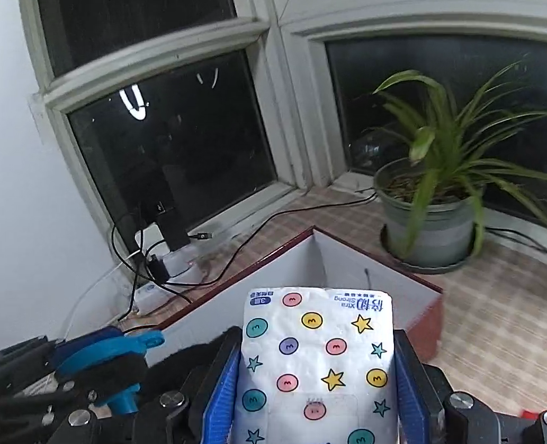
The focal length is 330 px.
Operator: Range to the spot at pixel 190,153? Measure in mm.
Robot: 590 millimeters, roughly.
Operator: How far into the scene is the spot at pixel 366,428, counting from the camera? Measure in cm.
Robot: 7.9 centimeters.
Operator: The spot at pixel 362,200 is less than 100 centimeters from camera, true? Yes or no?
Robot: yes
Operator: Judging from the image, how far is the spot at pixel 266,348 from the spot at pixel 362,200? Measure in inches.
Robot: It comes to 21.7 inches.
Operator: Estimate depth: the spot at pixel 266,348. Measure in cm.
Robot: The camera is 9.9 centimeters from the spot at pixel 266,348.
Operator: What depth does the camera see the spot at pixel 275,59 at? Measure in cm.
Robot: Close to 57.1 centimeters.
